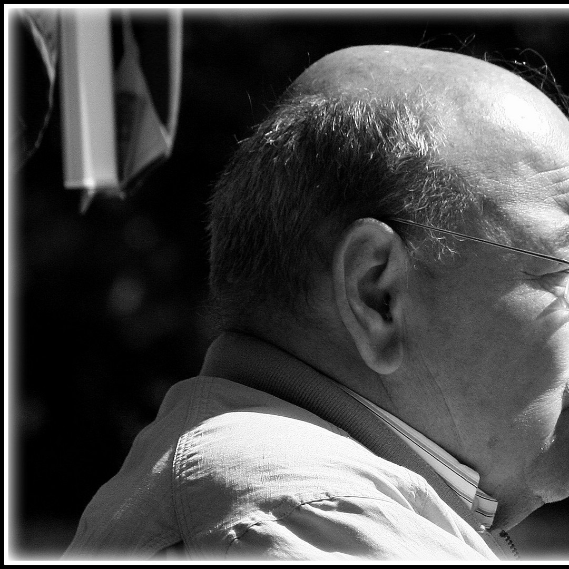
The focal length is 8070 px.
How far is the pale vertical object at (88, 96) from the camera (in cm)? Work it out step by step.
Edge pixels: (75, 8), (84, 209)
True span ≈ 9.9 cm
Span in pixels = √((84 - 75)² + (209 - 8)²) = 201 px
Depth = focal length × true span / span in pixels = 8070 × 9.9 / 201 = 397.5 cm
